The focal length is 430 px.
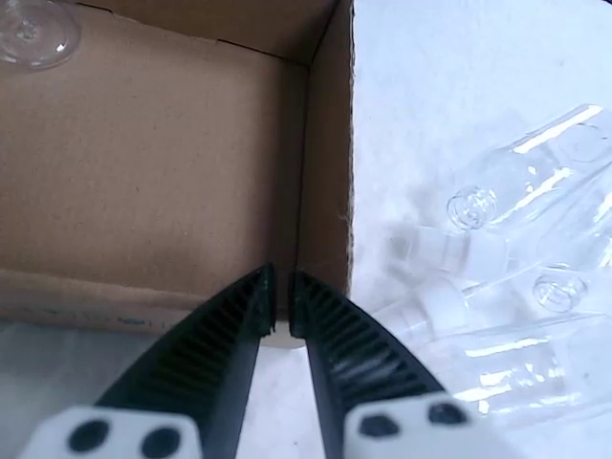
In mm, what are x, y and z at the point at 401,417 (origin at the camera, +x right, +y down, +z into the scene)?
(15, 34, 78)

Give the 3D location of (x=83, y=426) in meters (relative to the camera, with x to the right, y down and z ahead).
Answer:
(-0.040, 0.034, 0.075)

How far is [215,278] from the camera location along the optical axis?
7.40 inches

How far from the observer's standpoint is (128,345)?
0.577 ft

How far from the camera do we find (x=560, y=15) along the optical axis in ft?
1.27

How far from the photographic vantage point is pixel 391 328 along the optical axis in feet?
0.62

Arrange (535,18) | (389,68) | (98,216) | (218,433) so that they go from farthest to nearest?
(535,18), (389,68), (98,216), (218,433)

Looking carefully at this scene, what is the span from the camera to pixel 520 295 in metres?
0.23

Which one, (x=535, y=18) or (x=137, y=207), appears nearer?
(x=137, y=207)

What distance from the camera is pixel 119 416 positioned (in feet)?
0.25

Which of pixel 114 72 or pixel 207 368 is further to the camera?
pixel 114 72

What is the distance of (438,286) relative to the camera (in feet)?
0.63

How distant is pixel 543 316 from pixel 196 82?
217 mm

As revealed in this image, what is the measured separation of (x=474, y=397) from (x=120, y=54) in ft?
0.78

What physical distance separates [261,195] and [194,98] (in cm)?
6.2

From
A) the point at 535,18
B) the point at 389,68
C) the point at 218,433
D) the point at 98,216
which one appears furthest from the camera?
the point at 535,18

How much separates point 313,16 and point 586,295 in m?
0.21

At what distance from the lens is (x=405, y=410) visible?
8.0 cm

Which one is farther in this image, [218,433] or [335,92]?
[335,92]

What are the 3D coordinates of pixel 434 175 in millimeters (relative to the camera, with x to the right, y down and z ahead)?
(70, -32, 253)

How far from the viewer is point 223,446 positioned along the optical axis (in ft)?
0.30

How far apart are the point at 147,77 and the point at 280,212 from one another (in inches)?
3.74
